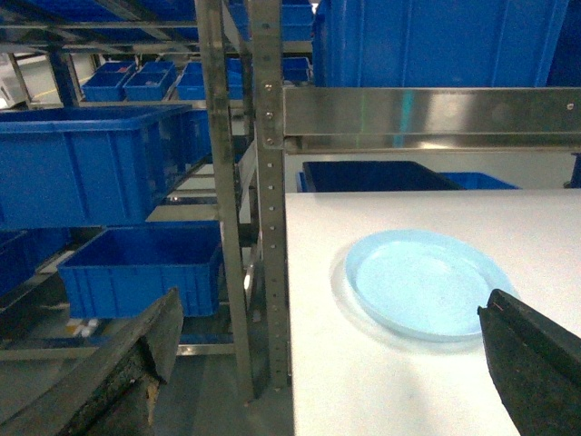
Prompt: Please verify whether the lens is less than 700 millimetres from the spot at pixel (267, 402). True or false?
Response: false

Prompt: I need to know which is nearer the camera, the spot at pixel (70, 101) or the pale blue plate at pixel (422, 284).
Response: pale blue plate at pixel (422, 284)

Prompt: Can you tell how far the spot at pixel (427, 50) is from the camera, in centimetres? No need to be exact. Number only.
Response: 53

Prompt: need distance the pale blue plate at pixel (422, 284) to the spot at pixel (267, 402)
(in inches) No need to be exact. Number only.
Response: 33

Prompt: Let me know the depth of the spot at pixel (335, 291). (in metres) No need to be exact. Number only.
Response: 0.42

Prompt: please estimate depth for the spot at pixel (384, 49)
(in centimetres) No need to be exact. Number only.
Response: 53

